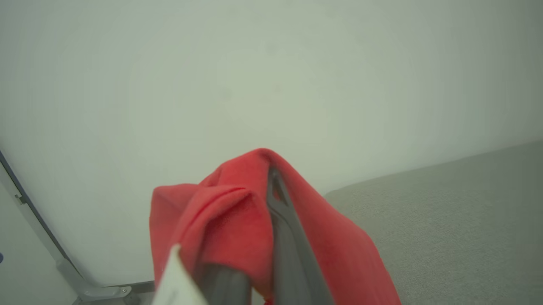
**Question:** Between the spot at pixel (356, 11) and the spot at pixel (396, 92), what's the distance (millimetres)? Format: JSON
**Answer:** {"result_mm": 208}

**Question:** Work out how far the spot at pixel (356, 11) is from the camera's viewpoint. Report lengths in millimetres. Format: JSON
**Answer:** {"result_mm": 443}

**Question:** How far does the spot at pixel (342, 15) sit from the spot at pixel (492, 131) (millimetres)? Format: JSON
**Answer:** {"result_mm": 500}

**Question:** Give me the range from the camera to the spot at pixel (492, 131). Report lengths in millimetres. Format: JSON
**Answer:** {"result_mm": 521}

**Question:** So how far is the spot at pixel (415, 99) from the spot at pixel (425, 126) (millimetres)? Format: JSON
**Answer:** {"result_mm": 76}

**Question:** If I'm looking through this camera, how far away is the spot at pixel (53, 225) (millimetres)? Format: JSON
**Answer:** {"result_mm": 686}

